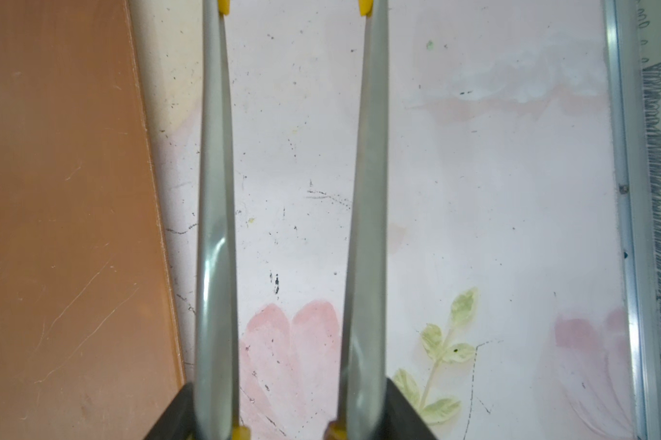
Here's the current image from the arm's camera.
side offset from the fingertips to the brown tray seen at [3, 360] = 18.7 centimetres to the left
the brown tray depth (from camera) = 21.4 centimetres
